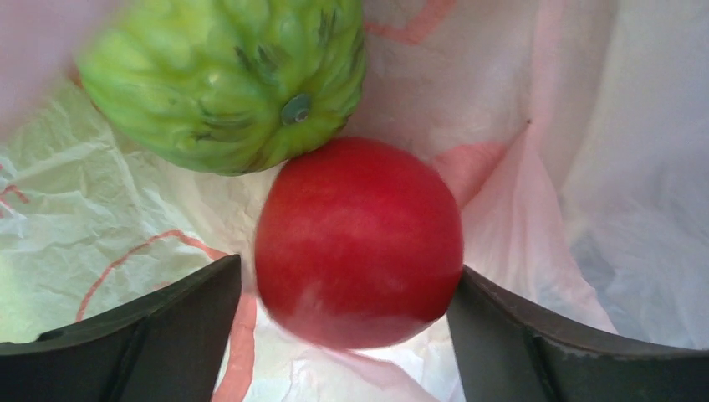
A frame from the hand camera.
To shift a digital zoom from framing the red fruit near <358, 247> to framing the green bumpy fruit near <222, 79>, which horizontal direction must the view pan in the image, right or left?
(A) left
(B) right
(A)
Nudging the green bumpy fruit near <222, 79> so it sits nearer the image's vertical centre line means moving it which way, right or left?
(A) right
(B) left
(A)
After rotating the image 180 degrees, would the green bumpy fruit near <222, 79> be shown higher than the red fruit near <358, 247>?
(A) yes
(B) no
(B)
